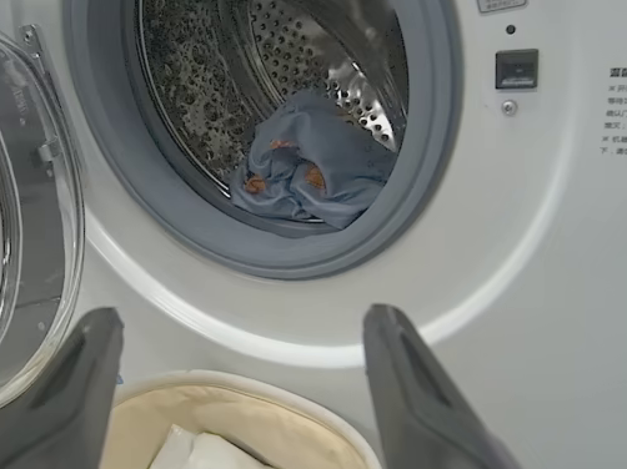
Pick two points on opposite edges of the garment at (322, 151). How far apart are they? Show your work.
Actual size ≈ 10.9 cm
Endpoints: (288, 219), (343, 113)
Apparent size = √((343 − 288)² + (219 − 113)²) = 119 px
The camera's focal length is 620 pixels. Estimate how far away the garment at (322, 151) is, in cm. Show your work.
Depth = focal length × actual size ÷ apparent size = 620 × 10.9 ÷ 119 = 56.8 cm
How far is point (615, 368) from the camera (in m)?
0.39
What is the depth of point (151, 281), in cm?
63.2
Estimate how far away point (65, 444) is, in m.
0.08
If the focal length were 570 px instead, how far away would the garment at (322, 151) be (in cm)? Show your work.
Depth = focal length × actual size ÷ apparent size = 570 × 10.9 ÷ 119 = 52.2 cm
